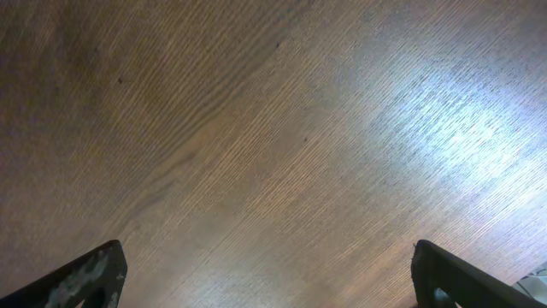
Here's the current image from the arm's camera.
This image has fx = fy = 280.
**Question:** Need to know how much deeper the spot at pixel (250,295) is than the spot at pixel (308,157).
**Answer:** 61 mm

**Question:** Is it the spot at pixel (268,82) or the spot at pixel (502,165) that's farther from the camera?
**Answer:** The spot at pixel (502,165)

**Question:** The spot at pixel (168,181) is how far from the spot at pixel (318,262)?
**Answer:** 174 mm

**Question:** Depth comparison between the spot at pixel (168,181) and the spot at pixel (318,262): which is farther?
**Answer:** The spot at pixel (318,262)

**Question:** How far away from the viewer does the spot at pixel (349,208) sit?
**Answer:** 269 mm

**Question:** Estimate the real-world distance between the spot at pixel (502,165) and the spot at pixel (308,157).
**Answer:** 185 mm

